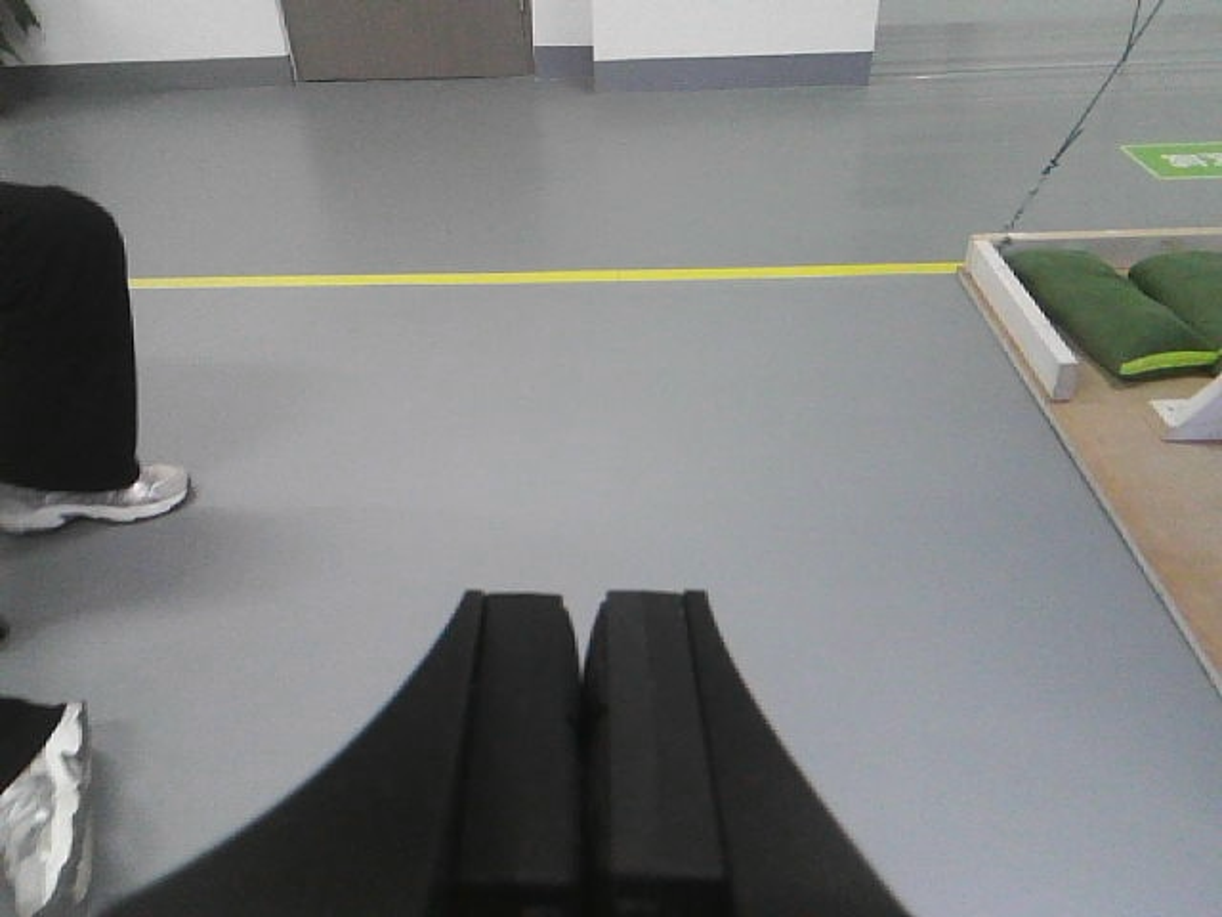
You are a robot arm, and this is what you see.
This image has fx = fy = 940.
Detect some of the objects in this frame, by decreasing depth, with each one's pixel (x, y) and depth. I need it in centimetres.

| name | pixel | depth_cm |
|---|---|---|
| green floor sign | [1188, 159] | 254.4 |
| green cushion | [1188, 283] | 178.8 |
| green cushion | [1131, 335] | 165.2 |
| white shoe | [159, 488] | 151.0 |
| white wooden bracket | [1198, 417] | 149.6 |
| wooden board | [1163, 497] | 141.3 |
| white shoe | [44, 812] | 96.7 |

